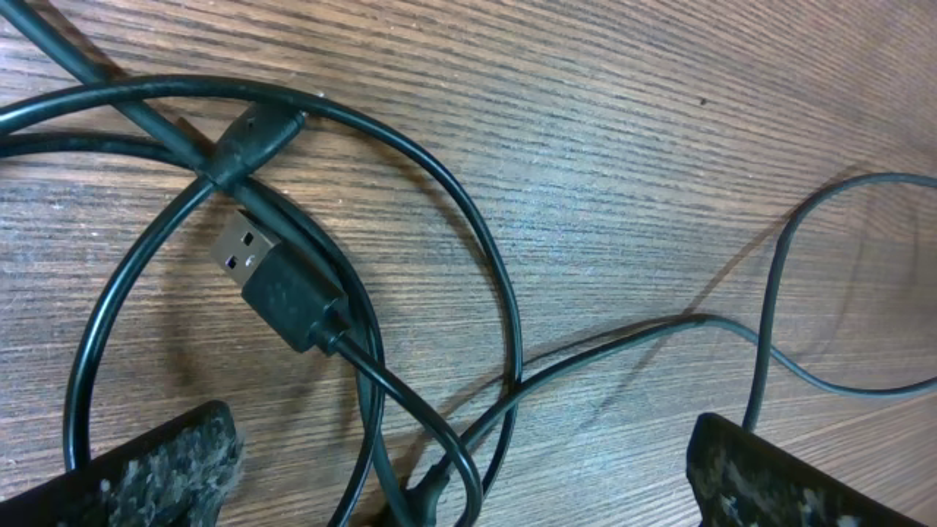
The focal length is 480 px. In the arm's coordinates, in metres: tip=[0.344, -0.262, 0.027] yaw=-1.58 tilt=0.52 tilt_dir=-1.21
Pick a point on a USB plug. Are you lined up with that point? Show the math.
USB plug: at (286, 293)
Where the gripper would land: (396, 353)
Offset right in the image ~ -0.028 m
Offset up in the image ~ 0.027 m
Image right, in the arm's axes = (cos(yaw), sin(yaw)) = (cos(-1.58), sin(-1.58)) = (-0.009, -1.000)
Image up, in the arm's axes = (-sin(yaw), cos(yaw)) = (1.000, -0.009)
Move = offset right * image right + offset up * image up = -0.028 * (-0.009, -1.000) + 0.027 * (1.000, -0.009) = (0.027, 0.028) m
Target = tip + move = (0.344, -0.262) + (0.027, 0.028) = (0.371, -0.234) m
Length of the move = sqrt(0.027**2 + 0.028**2) = 0.039 m
Lined up (within 0.02 m)? 0.039 >= 0.02, so no
